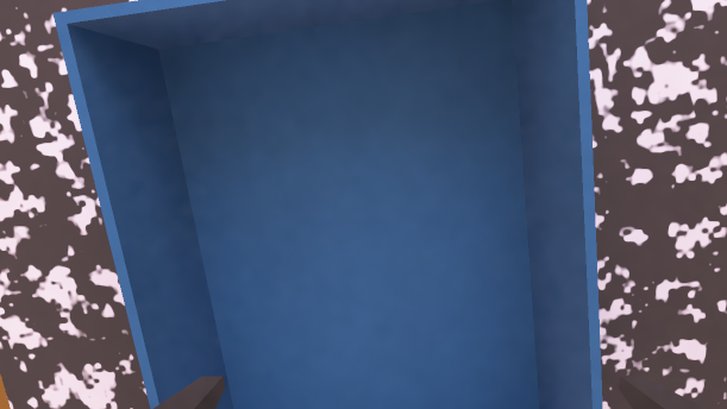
how far between point 564,377 and the bin located at 350,199
Answer: They're about 11.2 centimetres apart.
Distance from camera to the bin located at 350,199: does it exceed 10 centimetres?
Answer: Yes.
Quick one: depth of point 430,134?
Answer: Looks like 20.2 centimetres.
